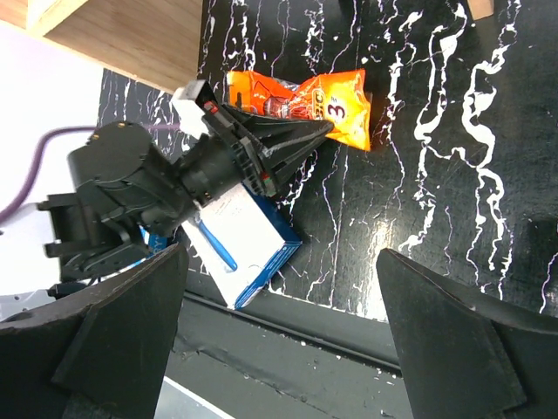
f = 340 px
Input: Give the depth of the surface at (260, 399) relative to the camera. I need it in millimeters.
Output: I'd estimate 392 mm.
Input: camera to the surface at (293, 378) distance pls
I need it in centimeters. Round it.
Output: Somewhere near 37 cm.
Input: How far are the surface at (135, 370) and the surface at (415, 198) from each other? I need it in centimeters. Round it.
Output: Just about 27 cm.
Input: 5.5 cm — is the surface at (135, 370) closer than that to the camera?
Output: no
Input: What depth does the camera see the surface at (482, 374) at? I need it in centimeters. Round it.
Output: I'd estimate 7 cm.
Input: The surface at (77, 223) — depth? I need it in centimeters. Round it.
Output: Depth: 30 cm.
